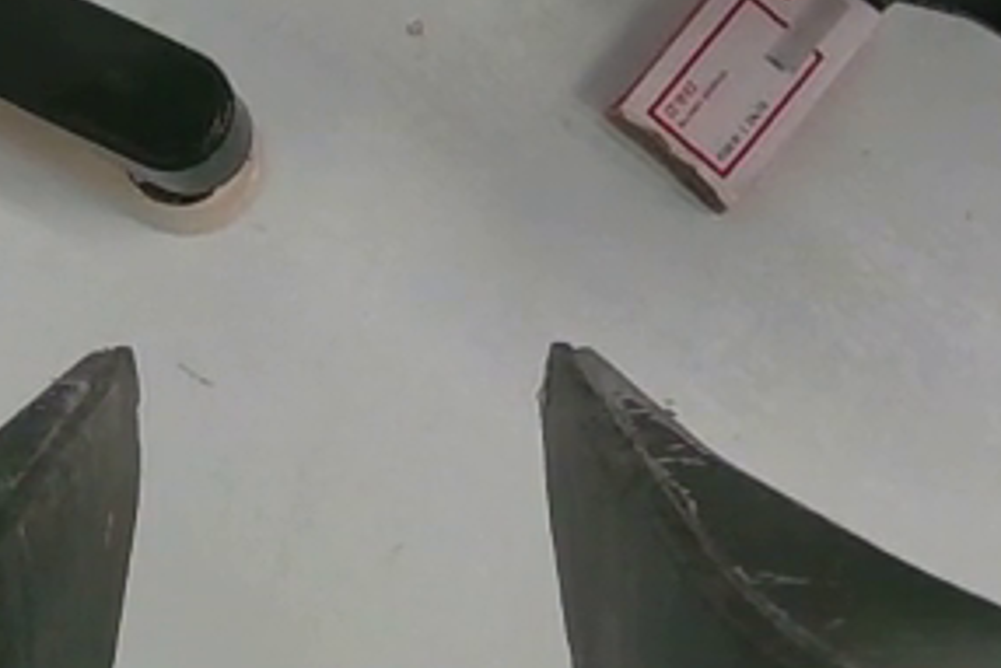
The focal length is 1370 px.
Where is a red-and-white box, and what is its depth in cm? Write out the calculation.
Location: (778, 26)
Edge pixels: (690, 19), (806, 115)
Apparent span = sqrt((806 - 690)^2 + (115 - 19)^2) = 151 px
True span ≈ 3.8 cm
Depth = focal length * true span / apparent span = 1370 * 3.8 / 151 = 34.5 cm
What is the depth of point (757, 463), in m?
0.352
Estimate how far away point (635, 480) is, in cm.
11.1
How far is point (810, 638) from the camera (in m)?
0.078
